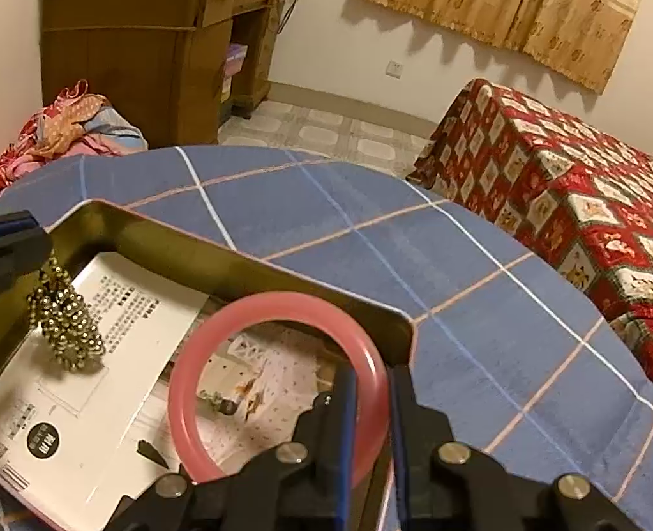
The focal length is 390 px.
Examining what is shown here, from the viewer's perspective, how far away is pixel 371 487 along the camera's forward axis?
14.1 cm

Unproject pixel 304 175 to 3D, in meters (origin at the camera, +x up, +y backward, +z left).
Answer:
(0.077, -0.329, 0.020)

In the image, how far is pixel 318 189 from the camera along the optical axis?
0.32m

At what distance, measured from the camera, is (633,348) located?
327 millimetres

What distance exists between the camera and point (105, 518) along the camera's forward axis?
119mm

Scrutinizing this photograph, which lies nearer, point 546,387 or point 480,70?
point 546,387

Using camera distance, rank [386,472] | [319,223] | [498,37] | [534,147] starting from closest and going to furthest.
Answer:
[386,472] < [319,223] < [534,147] < [498,37]

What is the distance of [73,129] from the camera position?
2.789ft

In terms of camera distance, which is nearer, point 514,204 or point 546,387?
point 546,387

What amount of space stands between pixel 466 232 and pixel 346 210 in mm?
106

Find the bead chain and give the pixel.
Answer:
(65, 323)

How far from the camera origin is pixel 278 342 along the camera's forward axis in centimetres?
20.9

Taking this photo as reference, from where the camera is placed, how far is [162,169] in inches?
11.80

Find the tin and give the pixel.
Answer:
[253,271]

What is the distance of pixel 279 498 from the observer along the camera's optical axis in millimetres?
61

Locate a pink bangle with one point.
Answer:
(279,303)

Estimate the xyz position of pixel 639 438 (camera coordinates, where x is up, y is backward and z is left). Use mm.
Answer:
(-118, -183, -210)

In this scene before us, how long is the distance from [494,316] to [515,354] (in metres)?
0.03

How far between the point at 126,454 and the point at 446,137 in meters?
1.43

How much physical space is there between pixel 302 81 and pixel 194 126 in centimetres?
110.4
